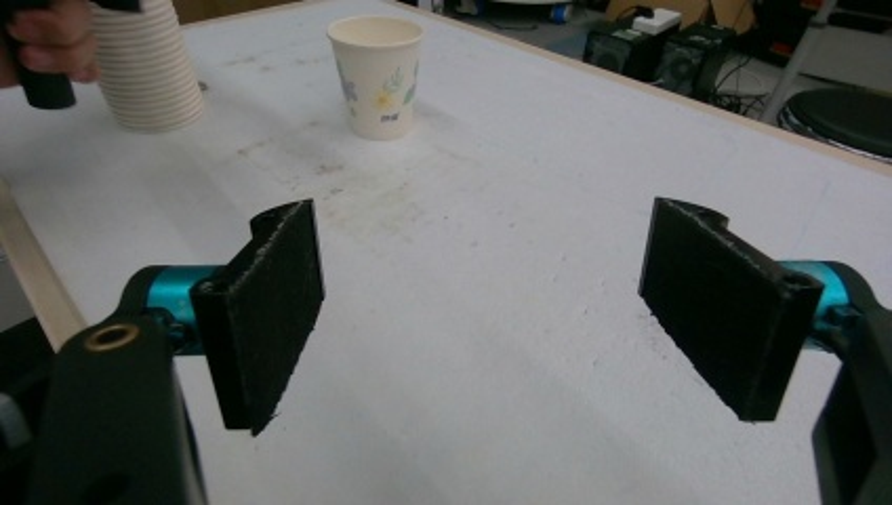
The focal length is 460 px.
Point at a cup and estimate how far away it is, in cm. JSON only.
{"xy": [367, 57], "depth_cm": 33.4}
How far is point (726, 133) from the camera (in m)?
0.415
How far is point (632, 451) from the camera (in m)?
0.197
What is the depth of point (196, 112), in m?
0.398
